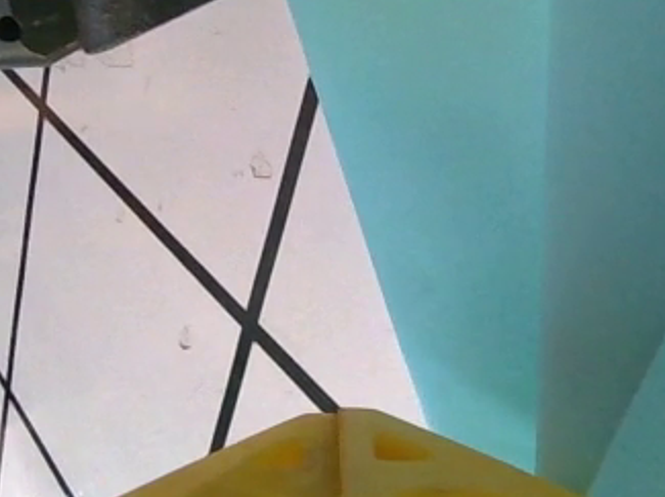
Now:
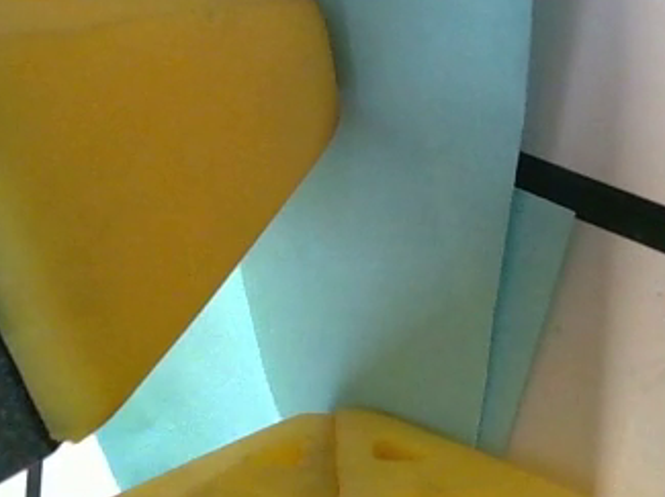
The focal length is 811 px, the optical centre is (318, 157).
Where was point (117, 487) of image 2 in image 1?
[358, 259]
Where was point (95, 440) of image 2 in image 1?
[343, 213]
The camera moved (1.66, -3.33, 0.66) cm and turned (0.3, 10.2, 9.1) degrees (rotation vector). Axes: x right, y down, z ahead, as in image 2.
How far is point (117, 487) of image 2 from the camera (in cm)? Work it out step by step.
Match in image 1: (358, 259)
Lens distortion: small
Without the rotation = (358, 259) rotated by (-0.3, -10.2, -9.1) degrees = (230, 268)
Disparity in y = 268 − 487 = -219 px
Pixels from centre = 268 − 157 = 111 px
Depth = (focal length × move down − pixels from centre × move ahead) / disparity = (811 × (-3.33) − 111 × 0.66) / (-219) = (-2700.63 − 73.26) / (-219) = -2773.89 / (-219) = 12.7 cm
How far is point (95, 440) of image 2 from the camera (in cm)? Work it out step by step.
Match in image 1: (343, 213)
Lens distortion: small
Without the rotation = (343, 213) rotated by (-0.3, -10.2, -9.1) degrees = (207, 225)
Disparity in y = 225 − 440 = -215 px
Pixels from centre = 225 − 157 = 68 px
Depth = (focal length × move down − pixels from centre × move ahead) / disparity = (811 × (-3.33) − 68 × 0.66) / (-215) = (-2700.63 − 44.88) / (-215) = -2745.51 / (-215) = 12.8 cm
